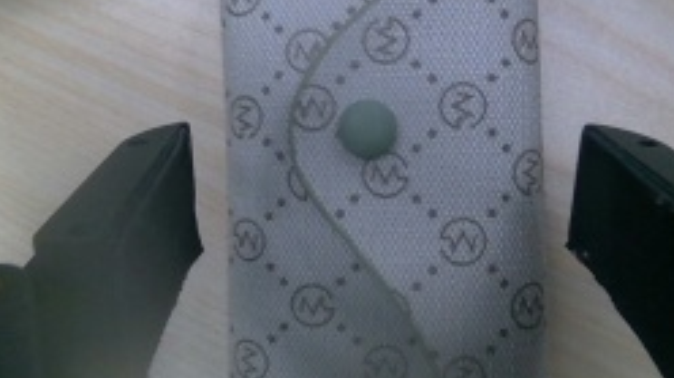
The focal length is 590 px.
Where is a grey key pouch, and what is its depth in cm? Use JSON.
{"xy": [381, 25], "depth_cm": 10.6}
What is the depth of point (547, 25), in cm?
12.8
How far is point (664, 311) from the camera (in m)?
0.076
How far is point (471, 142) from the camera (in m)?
0.106
